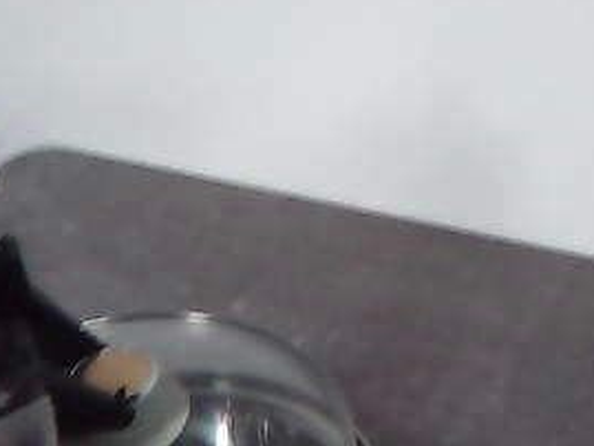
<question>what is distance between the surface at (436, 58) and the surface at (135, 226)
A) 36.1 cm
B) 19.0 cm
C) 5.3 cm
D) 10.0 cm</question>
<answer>A</answer>
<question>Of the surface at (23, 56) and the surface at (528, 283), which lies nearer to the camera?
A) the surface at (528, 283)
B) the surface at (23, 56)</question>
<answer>A</answer>
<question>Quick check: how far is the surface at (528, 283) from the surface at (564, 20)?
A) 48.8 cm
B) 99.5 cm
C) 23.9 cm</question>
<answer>C</answer>
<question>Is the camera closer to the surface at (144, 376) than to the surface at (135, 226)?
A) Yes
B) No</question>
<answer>A</answer>
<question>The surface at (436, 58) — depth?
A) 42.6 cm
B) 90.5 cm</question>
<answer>B</answer>
